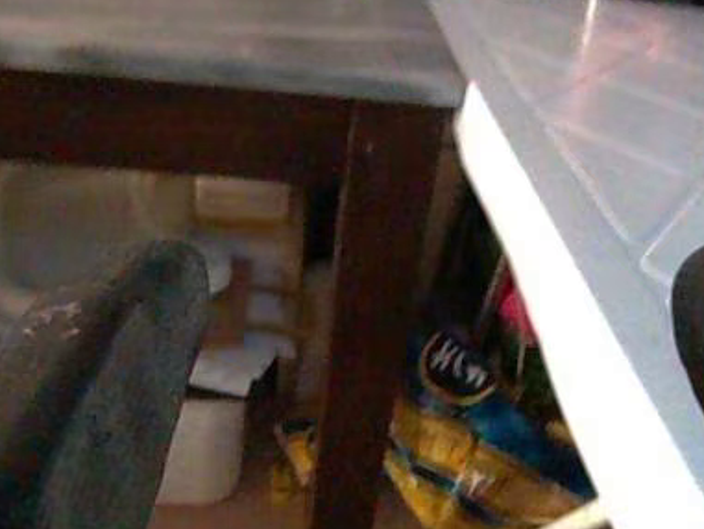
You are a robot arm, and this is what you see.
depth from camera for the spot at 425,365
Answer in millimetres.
around 967 mm
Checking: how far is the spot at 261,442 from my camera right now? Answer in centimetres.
around 108.5 cm
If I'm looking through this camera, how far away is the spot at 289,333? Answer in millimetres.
around 938 mm
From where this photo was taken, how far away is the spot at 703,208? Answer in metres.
around 0.338 m
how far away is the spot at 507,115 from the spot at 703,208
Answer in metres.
around 0.123 m
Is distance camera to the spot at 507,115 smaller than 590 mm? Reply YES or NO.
YES
